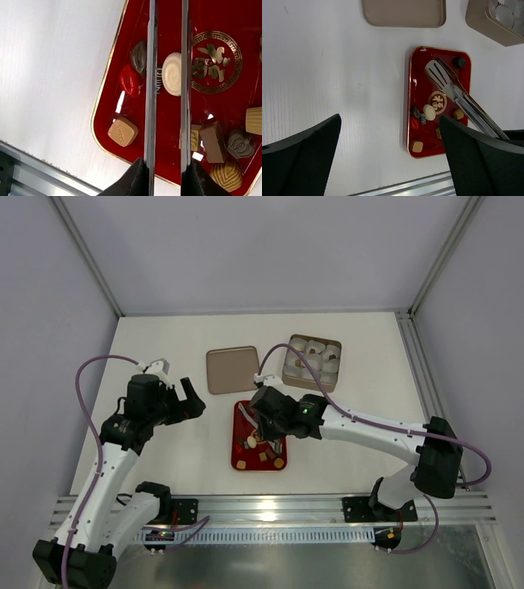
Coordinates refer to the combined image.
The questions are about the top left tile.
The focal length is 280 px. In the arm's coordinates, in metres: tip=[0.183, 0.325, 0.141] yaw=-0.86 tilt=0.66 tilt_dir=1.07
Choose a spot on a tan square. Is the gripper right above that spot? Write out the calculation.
Tan square: pixel (122, 132)
Spot straight below the gripper: (203, 119)
Gap right in the image ~ -0.079 m
Gap up in the image ~ -0.015 m
Image right, in the arm's axes = (cos(yaw), sin(yaw)) = (cos(-0.86), sin(-0.86)) = (0.652, -0.758)
Image up, in the arm's axes = (-sin(yaw), cos(yaw)) = (0.758, 0.652)
Move = gap right * image right + gap up * image up = -0.079 * (0.652, -0.758) + (-0.015) * (0.758, 0.652) = (-0.063, 0.050) m
New position = tip + move = (0.183, 0.325) + (-0.063, 0.050) = (0.120, 0.375) m
Length of the move = sqrt((-0.063)**2 + 0.050**2) = 0.080 m
Lined up (within 0.02 m)? 0.080 >= 0.02, so no
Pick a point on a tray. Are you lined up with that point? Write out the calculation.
Tray: pixel (242, 5)
Spot straight below the gripper: (203, 119)
Gap right in the image ~ 0.029 m
Gap up in the image ~ 0.099 m
Image right, in the arm's axes = (cos(yaw), sin(yaw)) = (cos(-0.86), sin(-0.86)) = (0.652, -0.758)
Image up, in the arm's axes = (-sin(yaw), cos(yaw)) = (0.758, 0.652)
Move = gap right * image right + gap up * image up = 0.029 * (0.652, -0.758) + 0.099 * (0.758, 0.652) = (0.094, 0.043) m
New position = tip + move = (0.183, 0.325) + (0.094, 0.043) = (0.277, 0.368) m
Length of the move = sqrt(0.094**2 + 0.043**2) = 0.103 m
Lined up (within 0.02 m)? 0.103 >= 0.02, so no
